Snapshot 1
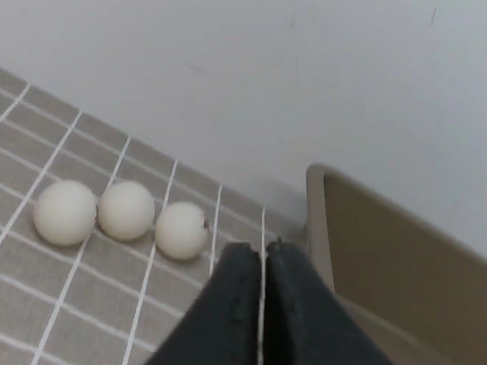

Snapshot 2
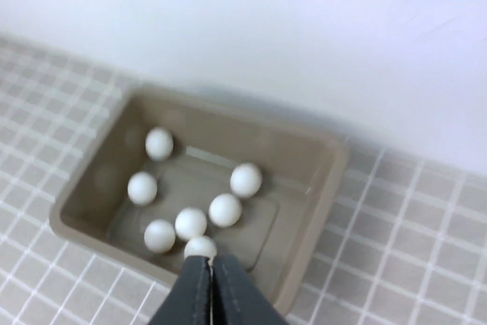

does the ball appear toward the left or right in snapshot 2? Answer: Left.
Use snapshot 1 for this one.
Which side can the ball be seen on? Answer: Left.
